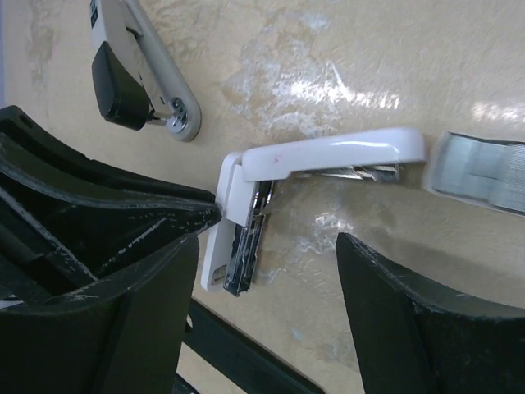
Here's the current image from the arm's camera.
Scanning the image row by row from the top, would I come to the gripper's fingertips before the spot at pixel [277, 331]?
Yes.
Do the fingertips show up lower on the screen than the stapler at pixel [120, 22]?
Yes.
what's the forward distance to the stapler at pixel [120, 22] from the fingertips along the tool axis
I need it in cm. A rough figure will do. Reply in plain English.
Along the gripper's pointing direction, the stapler at pixel [120, 22] lies ahead of the fingertips by 19 cm.
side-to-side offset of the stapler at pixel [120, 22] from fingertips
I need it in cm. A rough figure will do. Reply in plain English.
The lateral offset of the stapler at pixel [120, 22] from the gripper fingertips is 12 cm to the left.
